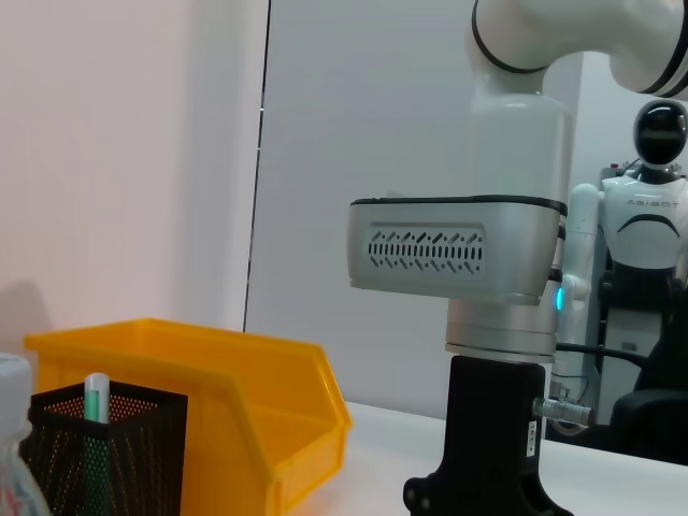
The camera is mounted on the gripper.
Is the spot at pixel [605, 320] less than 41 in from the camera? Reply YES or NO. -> NO
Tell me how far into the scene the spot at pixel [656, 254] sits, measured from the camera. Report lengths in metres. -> Maybe 2.133 m.
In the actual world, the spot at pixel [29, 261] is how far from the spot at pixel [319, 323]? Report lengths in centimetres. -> Just about 38.0 cm.
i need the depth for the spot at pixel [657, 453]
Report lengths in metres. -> Depth: 1.288 m.
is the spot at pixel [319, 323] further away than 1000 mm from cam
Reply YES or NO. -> NO
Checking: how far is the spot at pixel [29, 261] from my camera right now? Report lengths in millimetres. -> Close to 571 mm.
